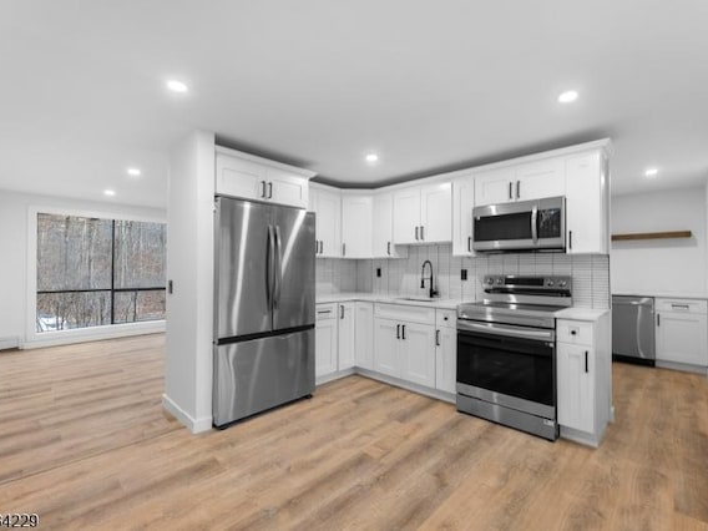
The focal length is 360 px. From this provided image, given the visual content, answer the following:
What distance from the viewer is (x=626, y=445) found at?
103 inches

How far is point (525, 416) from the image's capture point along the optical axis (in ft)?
9.41

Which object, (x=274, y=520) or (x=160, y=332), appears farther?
(x=160, y=332)

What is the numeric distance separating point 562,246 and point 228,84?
2.85 m

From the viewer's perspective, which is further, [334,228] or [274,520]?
[334,228]

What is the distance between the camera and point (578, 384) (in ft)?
8.73

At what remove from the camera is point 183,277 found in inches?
125

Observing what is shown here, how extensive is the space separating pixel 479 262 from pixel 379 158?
1582mm

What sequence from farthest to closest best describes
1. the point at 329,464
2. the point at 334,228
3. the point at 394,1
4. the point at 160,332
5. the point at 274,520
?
1. the point at 160,332
2. the point at 334,228
3. the point at 329,464
4. the point at 274,520
5. the point at 394,1

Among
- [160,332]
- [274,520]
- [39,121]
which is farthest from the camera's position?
[160,332]

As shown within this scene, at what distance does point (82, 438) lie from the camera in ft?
9.57

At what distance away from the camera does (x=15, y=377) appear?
4.49m

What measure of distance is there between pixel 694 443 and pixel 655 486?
0.90 metres

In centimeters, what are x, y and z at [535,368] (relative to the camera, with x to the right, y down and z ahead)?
(145, 82, 283)

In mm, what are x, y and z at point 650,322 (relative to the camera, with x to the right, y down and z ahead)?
(3892, 744, 4608)

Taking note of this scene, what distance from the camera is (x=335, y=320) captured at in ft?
13.7

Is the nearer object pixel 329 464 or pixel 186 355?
pixel 329 464

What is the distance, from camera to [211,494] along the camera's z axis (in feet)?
7.12

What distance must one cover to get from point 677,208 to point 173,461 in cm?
657

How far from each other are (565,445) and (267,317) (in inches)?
102

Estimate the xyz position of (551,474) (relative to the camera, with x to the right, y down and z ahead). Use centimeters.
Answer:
(128, 134, 229)

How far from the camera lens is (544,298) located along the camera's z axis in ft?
11.3

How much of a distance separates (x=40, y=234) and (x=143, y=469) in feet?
18.7
